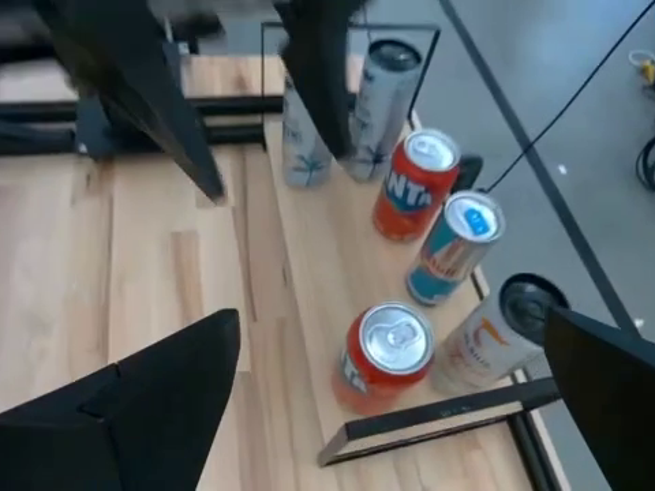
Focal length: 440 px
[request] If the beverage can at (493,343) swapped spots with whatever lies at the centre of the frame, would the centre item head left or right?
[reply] right
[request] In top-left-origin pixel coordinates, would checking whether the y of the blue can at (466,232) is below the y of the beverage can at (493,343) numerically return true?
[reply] yes
